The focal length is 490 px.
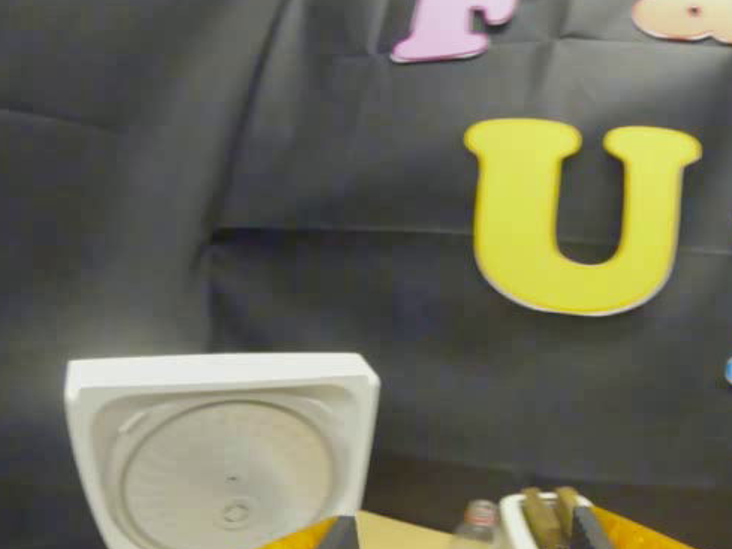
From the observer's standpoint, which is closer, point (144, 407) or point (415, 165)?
point (144, 407)

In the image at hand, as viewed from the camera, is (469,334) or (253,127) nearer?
(469,334)

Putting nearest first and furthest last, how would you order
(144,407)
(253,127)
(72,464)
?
(144,407)
(72,464)
(253,127)

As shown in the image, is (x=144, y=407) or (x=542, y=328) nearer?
(x=144, y=407)

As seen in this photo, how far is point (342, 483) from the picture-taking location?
0.414 m

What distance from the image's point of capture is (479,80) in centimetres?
73.2

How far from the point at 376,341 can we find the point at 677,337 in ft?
1.569

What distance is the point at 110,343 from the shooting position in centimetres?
74.8

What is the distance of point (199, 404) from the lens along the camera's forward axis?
31.7cm

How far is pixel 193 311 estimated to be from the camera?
888 millimetres

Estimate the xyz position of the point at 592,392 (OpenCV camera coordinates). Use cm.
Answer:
(33.0, 19.8, 62.8)

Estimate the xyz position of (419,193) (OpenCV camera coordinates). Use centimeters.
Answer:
(8.4, -15.0, 76.4)

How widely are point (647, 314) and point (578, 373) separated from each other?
14.4 cm

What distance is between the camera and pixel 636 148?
608mm

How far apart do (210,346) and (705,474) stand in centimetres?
94.2

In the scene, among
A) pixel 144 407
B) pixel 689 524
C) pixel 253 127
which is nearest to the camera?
pixel 144 407

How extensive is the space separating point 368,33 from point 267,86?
9.57 inches

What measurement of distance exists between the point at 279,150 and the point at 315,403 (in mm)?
671

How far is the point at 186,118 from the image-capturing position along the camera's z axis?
2.757 ft

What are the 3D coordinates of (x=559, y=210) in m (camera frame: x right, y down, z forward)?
(0.283, -0.114, 0.665)

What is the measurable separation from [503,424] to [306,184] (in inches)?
22.97

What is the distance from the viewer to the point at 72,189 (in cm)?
68.5

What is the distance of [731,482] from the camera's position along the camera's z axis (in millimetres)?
509
